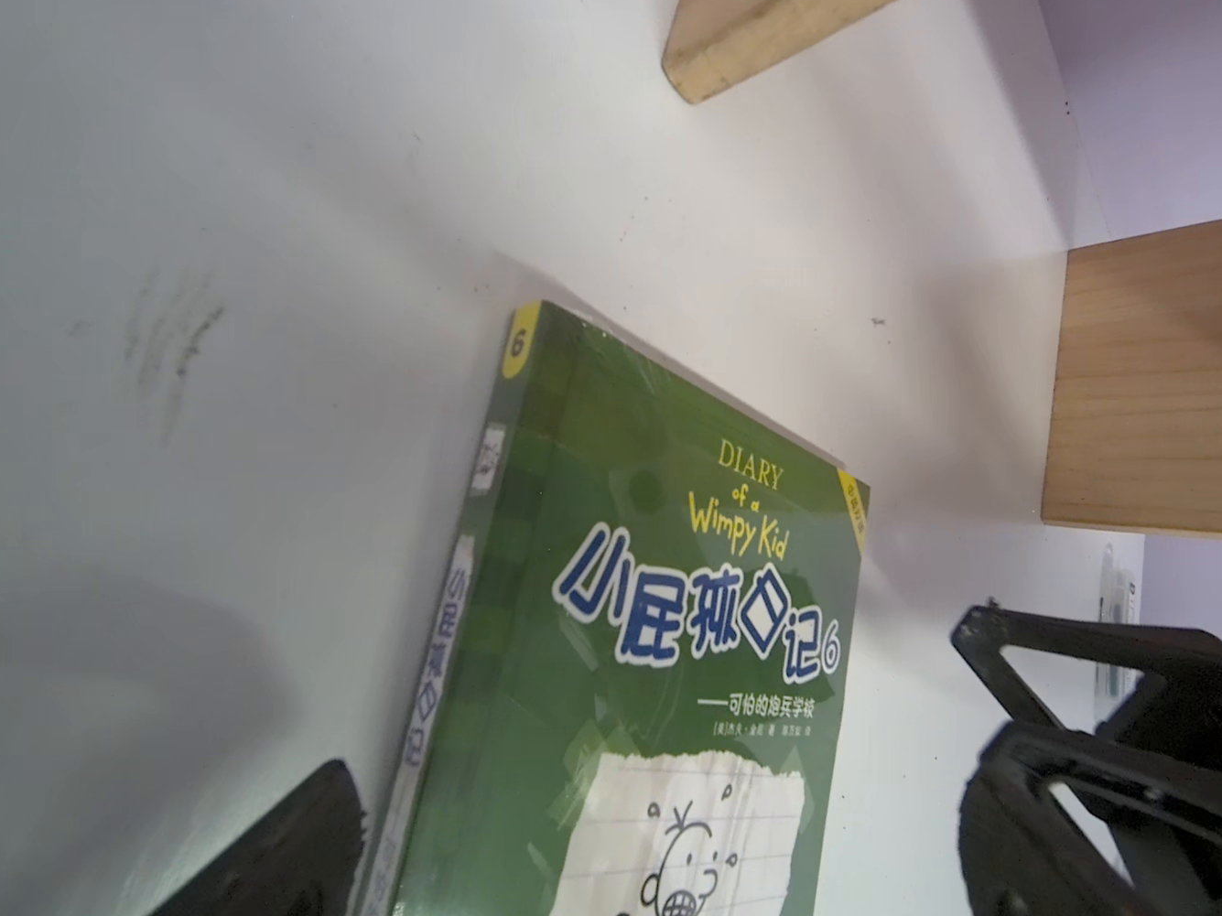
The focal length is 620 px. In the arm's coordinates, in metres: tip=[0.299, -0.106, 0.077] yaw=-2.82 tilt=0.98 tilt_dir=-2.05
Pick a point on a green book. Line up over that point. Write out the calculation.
Green book: pixel (603, 831)
Going straight down, the gripper lands at: (520, 734)
Error right in the image ~ 0.023 m
Error up in the image ~ -0.023 m
Image right, in the arm's axes = (cos(yaw), sin(yaw)) = (cos(-2.82), sin(-2.82)) = (-0.949, -0.316)
Image up, in the arm's axes = (-sin(yaw), cos(yaw)) = (0.316, -0.949)
Move = error right * image right + error up * image up = 0.023 * (-0.949, -0.316) + (-0.023) * (0.316, -0.949) = (-0.029, 0.015) m
New position = tip + move = (0.299, -0.106) + (-0.029, 0.015) = (0.270, -0.091) m
Distance to move = sqrt((-0.029)**2 + 0.015**2) = 0.033 m
Lined up before moving (within 0.02 m)? 0.033 >= 0.02, so no
